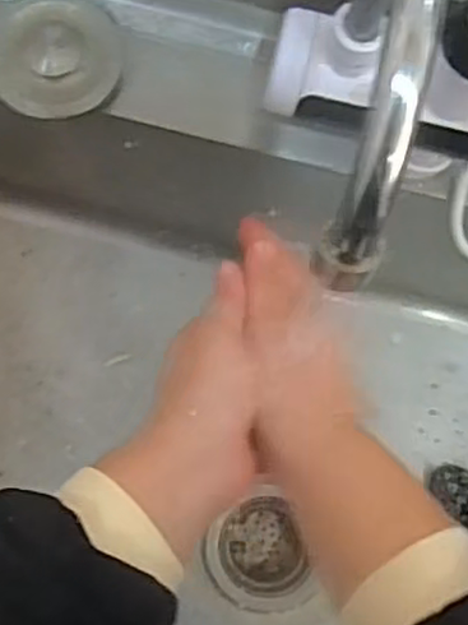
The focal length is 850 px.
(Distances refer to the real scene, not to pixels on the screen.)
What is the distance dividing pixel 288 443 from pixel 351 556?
57mm

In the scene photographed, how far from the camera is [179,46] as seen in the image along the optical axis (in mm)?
547

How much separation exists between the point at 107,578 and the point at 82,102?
31.8 centimetres

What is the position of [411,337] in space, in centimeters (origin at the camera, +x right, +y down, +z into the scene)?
(17.0, 2.4, 82.3)

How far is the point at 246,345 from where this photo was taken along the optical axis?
0.40 m

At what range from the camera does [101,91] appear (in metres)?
0.54

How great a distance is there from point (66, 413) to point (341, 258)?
0.49 meters

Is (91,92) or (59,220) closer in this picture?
(91,92)

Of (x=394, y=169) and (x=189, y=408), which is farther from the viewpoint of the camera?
(x=189, y=408)

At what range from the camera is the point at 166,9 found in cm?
55.4

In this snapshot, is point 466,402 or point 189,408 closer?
point 189,408

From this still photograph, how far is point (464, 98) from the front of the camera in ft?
1.54

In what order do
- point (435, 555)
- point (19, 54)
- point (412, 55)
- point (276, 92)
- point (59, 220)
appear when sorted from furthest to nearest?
point (59, 220) > point (19, 54) > point (276, 92) > point (435, 555) > point (412, 55)

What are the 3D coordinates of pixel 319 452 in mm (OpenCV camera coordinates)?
(38, 63, 381)

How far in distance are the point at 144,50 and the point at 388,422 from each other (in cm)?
43.4

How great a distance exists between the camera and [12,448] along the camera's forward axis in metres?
0.74

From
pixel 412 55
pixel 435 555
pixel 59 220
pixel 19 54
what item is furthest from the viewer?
pixel 59 220

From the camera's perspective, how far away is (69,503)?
0.35m

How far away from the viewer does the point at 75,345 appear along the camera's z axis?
76.1 cm

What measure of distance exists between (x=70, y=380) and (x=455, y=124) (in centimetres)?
42.0

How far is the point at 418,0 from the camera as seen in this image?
0.907ft

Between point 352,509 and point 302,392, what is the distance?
0.06m

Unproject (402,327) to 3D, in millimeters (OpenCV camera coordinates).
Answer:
(162, 14, 826)
